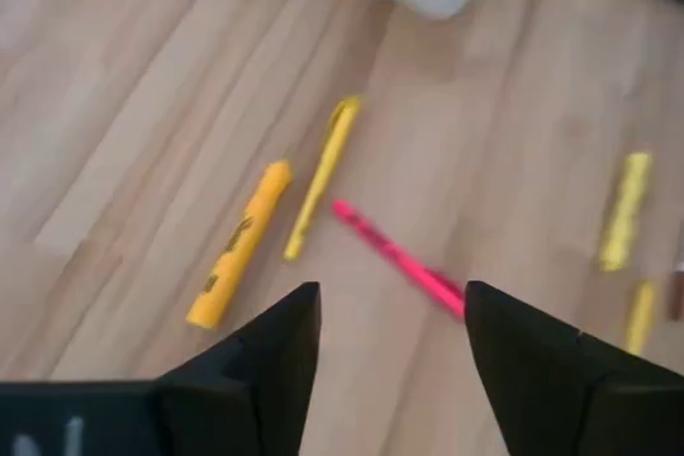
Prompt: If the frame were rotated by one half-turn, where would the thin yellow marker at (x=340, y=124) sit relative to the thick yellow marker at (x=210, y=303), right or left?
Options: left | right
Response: left

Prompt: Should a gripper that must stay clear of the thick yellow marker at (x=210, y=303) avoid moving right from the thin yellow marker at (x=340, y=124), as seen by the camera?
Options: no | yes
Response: no

